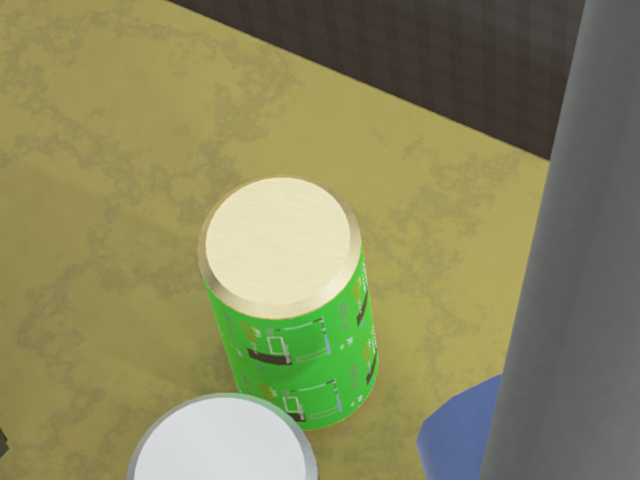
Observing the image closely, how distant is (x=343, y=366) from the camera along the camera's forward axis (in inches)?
31.01

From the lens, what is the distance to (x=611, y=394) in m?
0.476

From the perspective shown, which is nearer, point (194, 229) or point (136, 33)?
point (194, 229)

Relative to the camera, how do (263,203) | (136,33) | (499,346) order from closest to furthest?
(263,203) < (499,346) < (136,33)

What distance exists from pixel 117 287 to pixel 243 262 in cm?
15.4

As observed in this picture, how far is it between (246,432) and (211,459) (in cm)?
1.7

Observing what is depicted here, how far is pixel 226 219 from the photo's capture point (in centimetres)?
75.0

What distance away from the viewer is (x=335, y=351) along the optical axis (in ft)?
2.531

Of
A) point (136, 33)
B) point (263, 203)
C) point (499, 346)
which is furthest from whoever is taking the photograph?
point (136, 33)

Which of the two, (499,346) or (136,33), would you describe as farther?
(136,33)

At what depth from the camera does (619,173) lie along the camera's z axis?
398 millimetres

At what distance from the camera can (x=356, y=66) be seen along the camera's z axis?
1.164m

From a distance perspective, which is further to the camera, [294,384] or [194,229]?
[194,229]

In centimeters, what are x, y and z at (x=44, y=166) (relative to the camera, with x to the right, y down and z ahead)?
(-13.6, -3.6, 91.5)

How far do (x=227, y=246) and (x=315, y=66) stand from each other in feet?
0.684

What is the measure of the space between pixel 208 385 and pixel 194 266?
0.063 meters

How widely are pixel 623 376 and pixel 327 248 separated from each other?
0.930ft

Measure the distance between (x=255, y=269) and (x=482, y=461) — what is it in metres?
0.173

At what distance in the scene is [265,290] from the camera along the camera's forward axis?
733 millimetres

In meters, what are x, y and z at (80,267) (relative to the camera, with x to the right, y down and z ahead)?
(-0.114, 0.013, 0.885)

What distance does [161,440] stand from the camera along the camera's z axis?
0.719 meters

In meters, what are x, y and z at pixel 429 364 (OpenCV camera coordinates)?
(0.050, 0.057, 0.845)

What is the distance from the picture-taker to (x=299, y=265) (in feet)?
2.416
